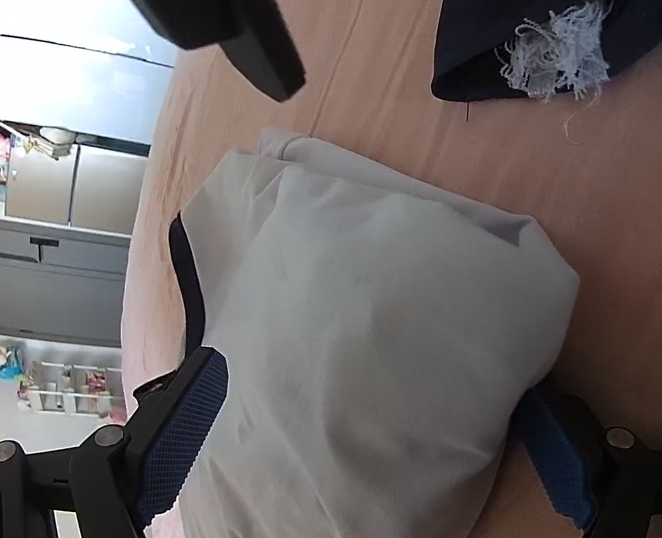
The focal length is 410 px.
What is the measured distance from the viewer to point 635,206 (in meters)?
0.073

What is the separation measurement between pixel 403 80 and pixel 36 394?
278.2cm

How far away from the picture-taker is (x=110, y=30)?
1.488 meters

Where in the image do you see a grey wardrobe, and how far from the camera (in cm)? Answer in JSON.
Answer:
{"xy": [22, 271], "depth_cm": 219.2}

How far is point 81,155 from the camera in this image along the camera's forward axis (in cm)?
176.1

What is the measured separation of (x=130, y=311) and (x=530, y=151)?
1013 mm

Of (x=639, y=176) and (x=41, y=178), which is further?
(x=41, y=178)

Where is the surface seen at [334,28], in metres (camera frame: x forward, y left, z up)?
(0.190, 0.000, 0.128)

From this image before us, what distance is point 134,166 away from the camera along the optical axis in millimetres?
1932

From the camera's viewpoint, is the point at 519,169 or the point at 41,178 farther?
the point at 41,178

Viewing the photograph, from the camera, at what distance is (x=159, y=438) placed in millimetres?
80

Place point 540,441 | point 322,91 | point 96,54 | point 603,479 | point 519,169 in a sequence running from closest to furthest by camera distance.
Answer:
point 603,479
point 540,441
point 519,169
point 322,91
point 96,54

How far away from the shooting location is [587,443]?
6.7 centimetres

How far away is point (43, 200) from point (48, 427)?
1.348m

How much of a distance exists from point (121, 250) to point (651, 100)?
287.4 cm

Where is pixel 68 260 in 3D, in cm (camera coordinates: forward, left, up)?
(234.2, 178.7, 2.6)

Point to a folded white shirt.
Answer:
(369,318)

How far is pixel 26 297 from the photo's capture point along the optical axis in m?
2.272

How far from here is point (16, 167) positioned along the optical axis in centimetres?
161.6
